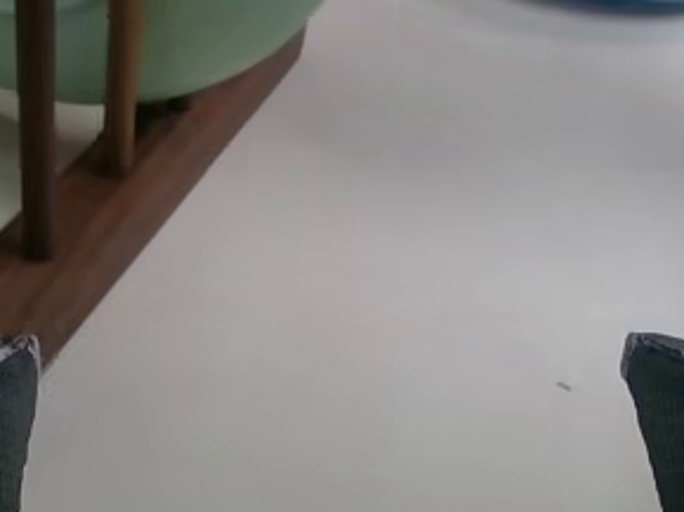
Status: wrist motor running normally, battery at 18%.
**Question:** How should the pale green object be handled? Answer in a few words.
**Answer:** Grip its edge gently, avoiding the pegs

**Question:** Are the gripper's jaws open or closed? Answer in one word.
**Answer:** Open

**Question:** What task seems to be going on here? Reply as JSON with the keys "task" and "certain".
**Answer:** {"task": "possibly placing dishes in or taking them from a rack", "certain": false}

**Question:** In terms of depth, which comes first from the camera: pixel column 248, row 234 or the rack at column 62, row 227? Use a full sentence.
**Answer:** Of pixel column 248, row 234 and the rack at column 62, row 227, the shallower in depth is the rack at column 62, row 227.

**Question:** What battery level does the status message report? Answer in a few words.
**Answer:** 18%

